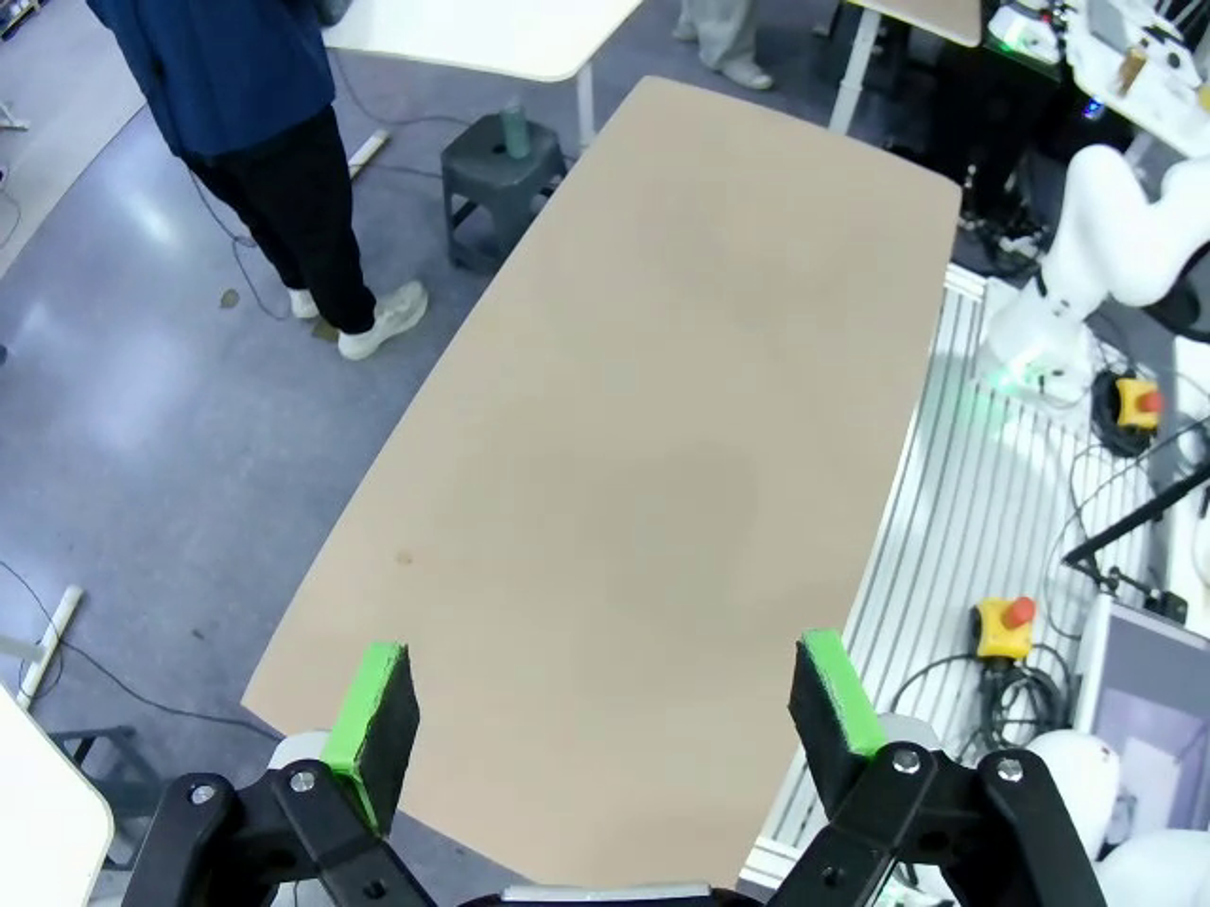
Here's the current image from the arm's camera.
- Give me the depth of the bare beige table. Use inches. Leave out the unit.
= 33.3
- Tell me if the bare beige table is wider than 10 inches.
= Yes
